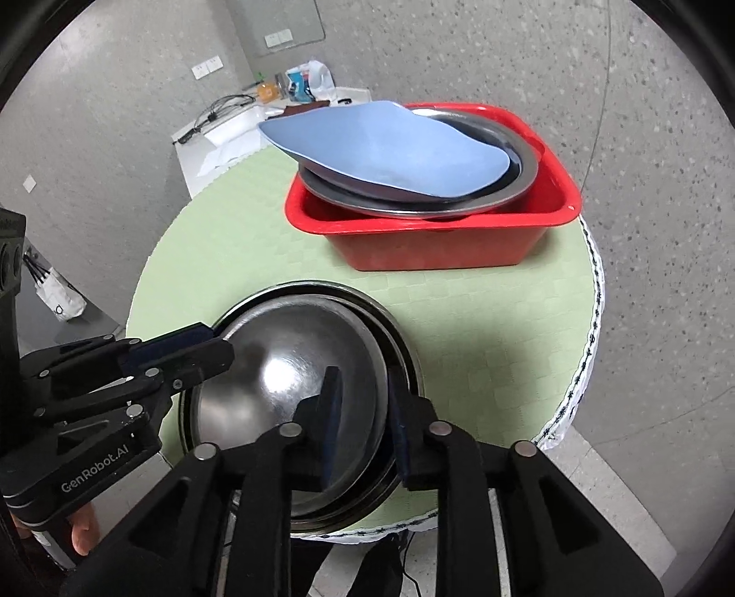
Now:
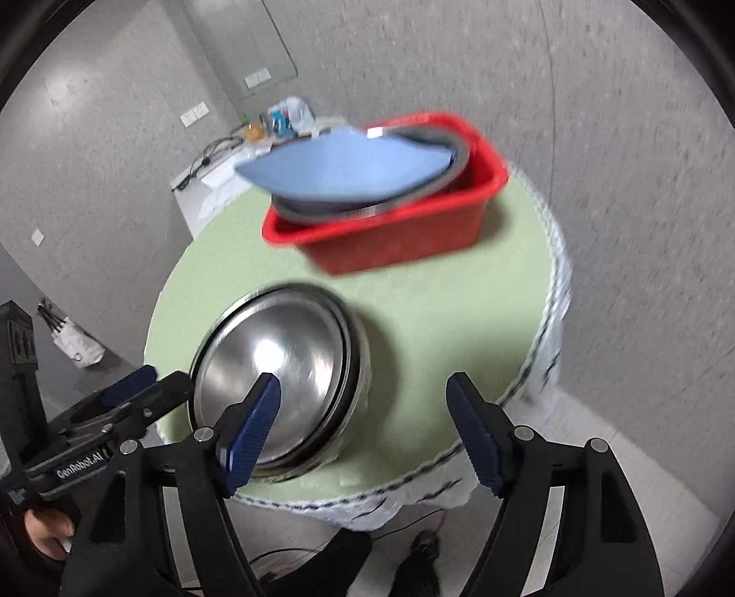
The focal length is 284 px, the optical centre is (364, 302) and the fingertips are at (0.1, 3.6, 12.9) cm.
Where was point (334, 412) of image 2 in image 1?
[379, 443]
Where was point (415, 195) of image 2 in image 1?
[475, 203]
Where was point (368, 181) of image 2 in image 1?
[420, 173]
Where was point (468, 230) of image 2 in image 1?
[520, 249]
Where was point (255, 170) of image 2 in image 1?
[280, 132]
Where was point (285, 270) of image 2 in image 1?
[299, 253]
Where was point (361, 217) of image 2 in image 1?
[408, 216]
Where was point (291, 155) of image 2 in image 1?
[328, 122]
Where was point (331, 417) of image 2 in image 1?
[376, 450]
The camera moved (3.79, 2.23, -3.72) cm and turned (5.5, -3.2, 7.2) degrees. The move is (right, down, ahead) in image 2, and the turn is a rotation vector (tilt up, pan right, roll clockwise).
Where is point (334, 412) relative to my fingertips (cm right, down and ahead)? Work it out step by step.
Same point in image 1: (379, 443)
Lens distortion: too large to triangulate
Depth ≈ 15.3 cm
Right of the camera ≈ -1.7 cm
Down from the camera ≈ 6.3 cm
From the fingertips = (right, down, depth) - fingertips = (-1.7, 6.3, 15.3) - (0.1, 3.6, 12.9) = (-1.8, 2.7, 2.4) cm
If I closed now, would that point be between the fingertips? no
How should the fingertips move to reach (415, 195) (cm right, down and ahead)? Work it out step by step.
Same point in image 1: (475, 203)
Lens distortion: too large to triangulate
Depth ≈ 19.4 cm
Right of the camera ≈ 3.8 cm
Down from the camera ≈ -7.8 cm
From the fingertips = (right, down, depth) - fingertips = (3.8, -7.8, 19.4) - (0.1, 3.6, 12.9) = (3.7, -11.4, 6.5) cm
If I closed now, would that point be between the fingertips? no
